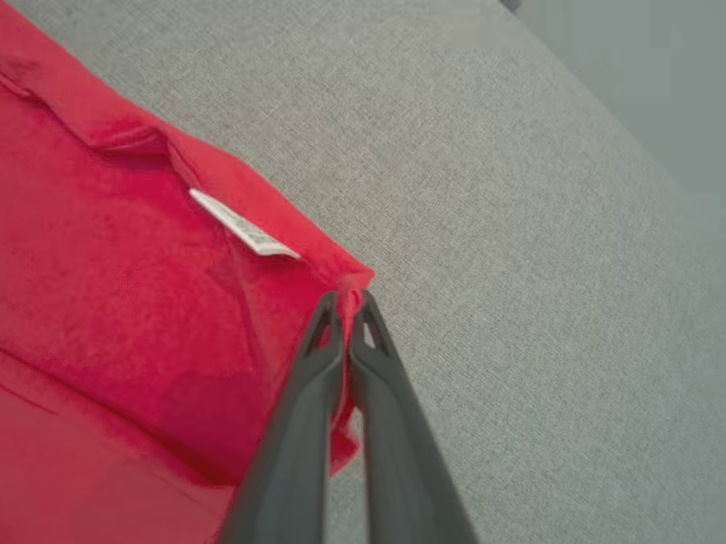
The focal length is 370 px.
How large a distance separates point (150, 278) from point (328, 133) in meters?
0.114

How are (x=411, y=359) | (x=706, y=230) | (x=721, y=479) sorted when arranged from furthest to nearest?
(x=706, y=230) → (x=721, y=479) → (x=411, y=359)

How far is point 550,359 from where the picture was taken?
226mm

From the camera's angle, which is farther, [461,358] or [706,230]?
[706,230]

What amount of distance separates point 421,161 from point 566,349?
141 mm

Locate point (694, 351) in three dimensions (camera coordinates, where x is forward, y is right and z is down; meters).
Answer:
(0.282, 0.239, 0.058)

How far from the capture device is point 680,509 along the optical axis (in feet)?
0.812

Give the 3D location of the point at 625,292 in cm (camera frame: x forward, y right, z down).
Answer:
(26.2, 17.5, 1.4)

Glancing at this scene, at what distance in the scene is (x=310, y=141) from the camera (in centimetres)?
19.2

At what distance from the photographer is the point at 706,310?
29.9cm

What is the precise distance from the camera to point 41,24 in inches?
6.07

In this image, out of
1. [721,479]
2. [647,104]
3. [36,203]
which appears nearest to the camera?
[36,203]

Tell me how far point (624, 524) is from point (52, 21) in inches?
16.11

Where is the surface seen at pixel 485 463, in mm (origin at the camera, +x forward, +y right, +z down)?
(199, 64, 100)

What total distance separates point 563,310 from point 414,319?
0.336 ft

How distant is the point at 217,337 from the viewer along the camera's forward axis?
0.516ft

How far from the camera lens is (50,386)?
132mm

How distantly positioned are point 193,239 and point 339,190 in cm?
7.6

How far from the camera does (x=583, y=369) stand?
23.4cm

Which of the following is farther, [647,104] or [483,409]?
[647,104]

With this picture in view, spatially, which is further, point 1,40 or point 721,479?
point 721,479

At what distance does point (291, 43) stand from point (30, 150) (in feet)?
0.451

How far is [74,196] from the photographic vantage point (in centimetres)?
14.7
